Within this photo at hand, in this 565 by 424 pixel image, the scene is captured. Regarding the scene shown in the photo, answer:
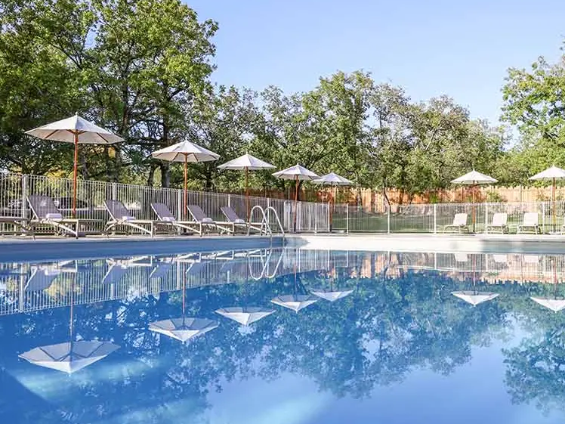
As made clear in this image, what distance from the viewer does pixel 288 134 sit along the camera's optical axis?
24793 millimetres

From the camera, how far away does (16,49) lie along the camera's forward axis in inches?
772

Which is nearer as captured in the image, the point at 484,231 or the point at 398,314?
the point at 398,314

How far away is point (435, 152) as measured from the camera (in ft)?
88.1

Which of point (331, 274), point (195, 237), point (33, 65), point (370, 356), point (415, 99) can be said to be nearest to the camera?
point (370, 356)

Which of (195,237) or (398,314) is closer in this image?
(398,314)

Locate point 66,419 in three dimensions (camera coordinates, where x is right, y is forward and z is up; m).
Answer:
(-0.93, 2.30, -0.89)

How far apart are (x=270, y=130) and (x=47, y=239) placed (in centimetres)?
1575

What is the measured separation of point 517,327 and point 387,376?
193 centimetres

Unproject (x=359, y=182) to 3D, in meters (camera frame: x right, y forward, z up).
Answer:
(4.10, 27.51, 1.56)

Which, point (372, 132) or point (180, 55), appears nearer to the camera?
point (180, 55)

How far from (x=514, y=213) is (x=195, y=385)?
19818 millimetres

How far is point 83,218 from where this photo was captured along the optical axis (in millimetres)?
13098

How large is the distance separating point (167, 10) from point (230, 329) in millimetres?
19268

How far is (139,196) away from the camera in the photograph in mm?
16105

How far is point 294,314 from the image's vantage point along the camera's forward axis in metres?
4.92

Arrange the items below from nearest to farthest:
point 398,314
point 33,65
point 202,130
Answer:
point 398,314
point 33,65
point 202,130

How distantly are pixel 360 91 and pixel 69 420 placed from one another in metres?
24.8

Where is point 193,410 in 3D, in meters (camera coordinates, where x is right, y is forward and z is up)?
(-0.41, 2.46, -0.92)

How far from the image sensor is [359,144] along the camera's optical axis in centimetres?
2657

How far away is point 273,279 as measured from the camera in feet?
25.4

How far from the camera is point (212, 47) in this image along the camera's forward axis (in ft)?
74.4

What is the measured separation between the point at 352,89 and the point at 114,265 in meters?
18.4
